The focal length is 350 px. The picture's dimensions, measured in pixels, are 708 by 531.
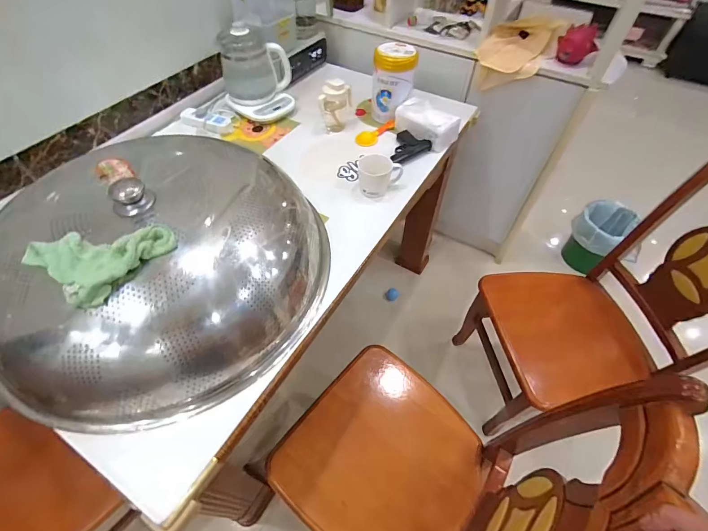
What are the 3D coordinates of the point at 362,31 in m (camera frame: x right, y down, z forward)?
(0.038, -1.006, 1.505)

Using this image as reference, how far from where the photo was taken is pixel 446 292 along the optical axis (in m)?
1.653

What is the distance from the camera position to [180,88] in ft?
3.571

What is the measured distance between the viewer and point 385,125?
43.02 inches

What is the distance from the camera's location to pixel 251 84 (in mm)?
1077

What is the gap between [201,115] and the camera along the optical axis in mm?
1061

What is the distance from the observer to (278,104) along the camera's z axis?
1.116 metres

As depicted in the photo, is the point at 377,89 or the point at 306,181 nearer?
the point at 306,181

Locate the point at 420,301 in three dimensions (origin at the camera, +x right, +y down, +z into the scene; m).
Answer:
(0.311, 0.166, 1.632)

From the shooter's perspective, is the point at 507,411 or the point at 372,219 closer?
the point at 372,219

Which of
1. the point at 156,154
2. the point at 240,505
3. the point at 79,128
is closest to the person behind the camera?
the point at 156,154

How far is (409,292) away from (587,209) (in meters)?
0.948

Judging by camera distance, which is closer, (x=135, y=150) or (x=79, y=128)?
(x=135, y=150)

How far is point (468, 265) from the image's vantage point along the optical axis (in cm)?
169.7

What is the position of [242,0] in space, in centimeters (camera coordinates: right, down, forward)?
(-33.3, -79.1, 104.5)

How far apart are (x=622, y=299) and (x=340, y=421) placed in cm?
95.7

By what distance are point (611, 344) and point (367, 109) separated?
3.642ft

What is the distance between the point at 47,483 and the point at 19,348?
0.518m

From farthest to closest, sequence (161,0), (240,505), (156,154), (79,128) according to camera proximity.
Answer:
1. (161,0)
2. (240,505)
3. (79,128)
4. (156,154)

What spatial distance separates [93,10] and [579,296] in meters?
1.791

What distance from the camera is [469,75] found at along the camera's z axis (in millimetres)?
1234

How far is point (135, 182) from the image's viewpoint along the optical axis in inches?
23.73

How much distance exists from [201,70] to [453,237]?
4.001 feet
